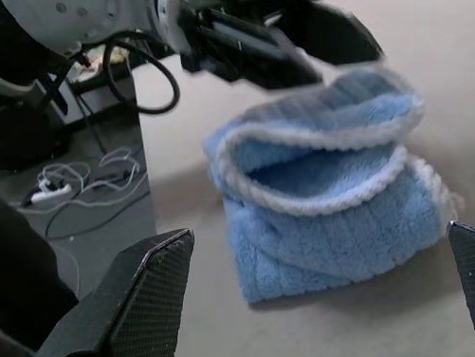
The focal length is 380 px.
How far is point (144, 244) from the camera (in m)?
0.08
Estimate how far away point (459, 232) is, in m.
0.10
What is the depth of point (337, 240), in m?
0.19
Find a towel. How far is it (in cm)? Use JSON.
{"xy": [331, 205], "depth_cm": 18.4}
